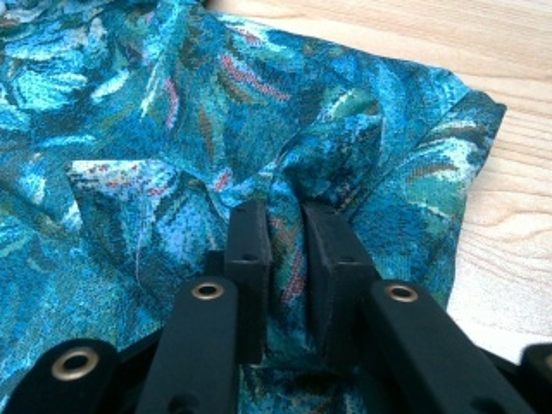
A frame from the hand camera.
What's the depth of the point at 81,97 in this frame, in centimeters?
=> Its depth is about 11.7 centimeters.
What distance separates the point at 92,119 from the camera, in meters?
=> Estimated at 0.111 meters.
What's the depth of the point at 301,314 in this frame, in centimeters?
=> 8.1 centimeters, roughly.
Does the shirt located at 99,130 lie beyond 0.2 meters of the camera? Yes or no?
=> no
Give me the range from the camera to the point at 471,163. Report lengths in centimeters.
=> 9.7 centimeters.
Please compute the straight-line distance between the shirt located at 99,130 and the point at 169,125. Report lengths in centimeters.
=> That's roughly 2.1 centimeters.
